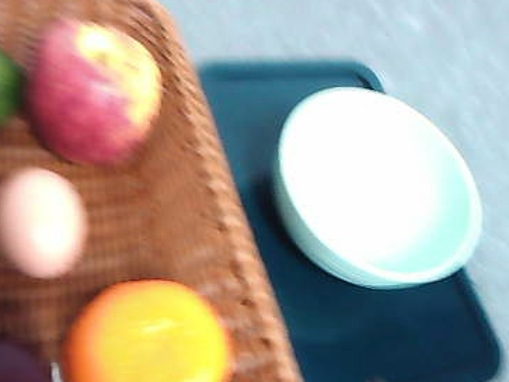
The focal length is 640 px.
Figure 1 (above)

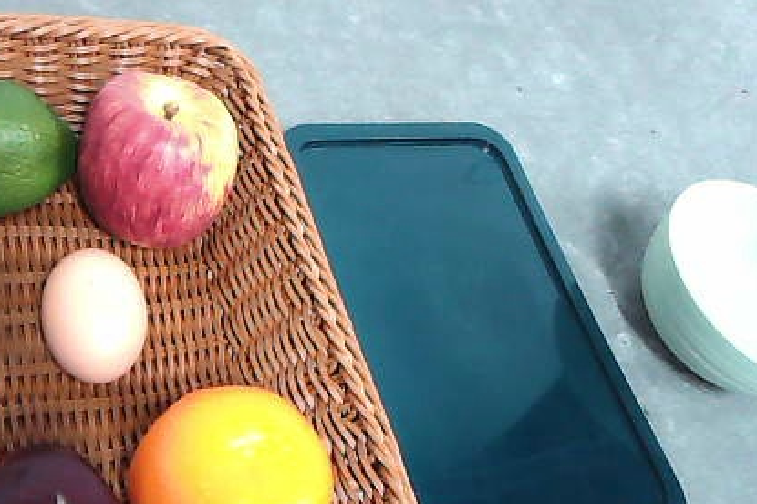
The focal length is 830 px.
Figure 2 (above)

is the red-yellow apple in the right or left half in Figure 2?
Left
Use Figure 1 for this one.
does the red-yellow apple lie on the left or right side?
Left
